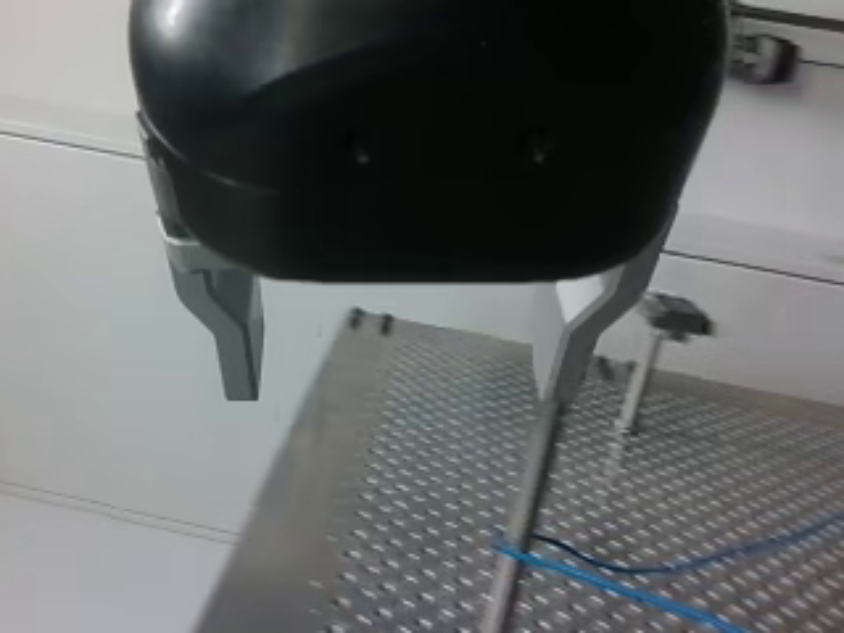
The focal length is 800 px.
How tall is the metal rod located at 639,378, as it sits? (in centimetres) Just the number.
7.8
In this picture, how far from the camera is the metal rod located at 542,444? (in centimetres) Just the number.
31.5
